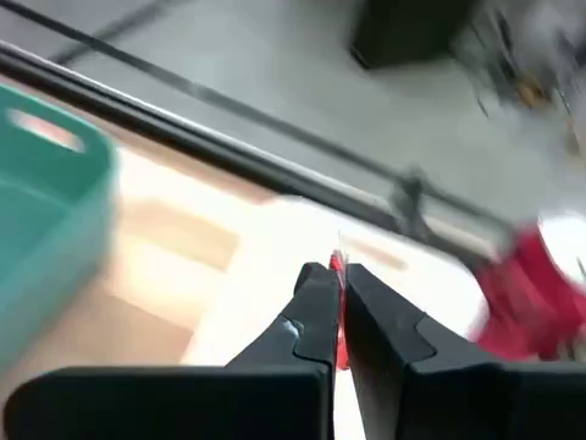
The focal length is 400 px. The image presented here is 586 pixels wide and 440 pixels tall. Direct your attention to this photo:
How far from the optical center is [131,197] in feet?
1.051

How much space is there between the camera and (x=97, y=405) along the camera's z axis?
1.39 inches

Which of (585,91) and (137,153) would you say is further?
(585,91)

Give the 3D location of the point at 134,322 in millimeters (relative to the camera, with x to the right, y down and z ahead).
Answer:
(-102, 66, 261)

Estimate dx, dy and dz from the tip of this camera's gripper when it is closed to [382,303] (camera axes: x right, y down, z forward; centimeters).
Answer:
(0.3, -0.1, -2.9)

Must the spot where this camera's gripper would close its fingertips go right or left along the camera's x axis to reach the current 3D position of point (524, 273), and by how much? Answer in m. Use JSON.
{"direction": "right", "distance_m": 0.113}

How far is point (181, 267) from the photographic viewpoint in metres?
0.292

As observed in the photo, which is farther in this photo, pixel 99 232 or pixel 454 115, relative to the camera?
pixel 454 115

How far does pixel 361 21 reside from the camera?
2055mm

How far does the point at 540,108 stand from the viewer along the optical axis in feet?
7.558

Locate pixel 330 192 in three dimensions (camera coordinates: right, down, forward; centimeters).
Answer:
(3.2, -2.4, 34.2)

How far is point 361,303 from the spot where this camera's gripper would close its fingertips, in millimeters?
27

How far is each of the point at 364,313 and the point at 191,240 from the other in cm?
24.5

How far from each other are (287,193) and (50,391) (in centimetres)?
31.6

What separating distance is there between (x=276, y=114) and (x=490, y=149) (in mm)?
1079

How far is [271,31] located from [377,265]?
2.214 meters

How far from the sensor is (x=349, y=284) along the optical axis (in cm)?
9.2

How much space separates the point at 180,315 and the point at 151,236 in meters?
0.068

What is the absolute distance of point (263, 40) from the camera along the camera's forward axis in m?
2.110

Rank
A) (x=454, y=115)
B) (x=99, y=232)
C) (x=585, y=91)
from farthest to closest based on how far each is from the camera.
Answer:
(x=585, y=91) → (x=454, y=115) → (x=99, y=232)

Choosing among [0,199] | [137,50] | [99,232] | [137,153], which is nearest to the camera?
[99,232]

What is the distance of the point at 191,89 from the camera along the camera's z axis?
1747 millimetres

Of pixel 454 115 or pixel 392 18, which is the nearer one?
pixel 392 18

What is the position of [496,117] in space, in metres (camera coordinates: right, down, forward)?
(1.119, -0.562, 2.134)

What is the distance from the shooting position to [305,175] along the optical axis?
34.9 cm

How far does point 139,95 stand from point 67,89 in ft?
4.676

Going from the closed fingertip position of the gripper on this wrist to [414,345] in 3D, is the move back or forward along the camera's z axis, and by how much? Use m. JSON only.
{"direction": "back", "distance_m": 0.045}
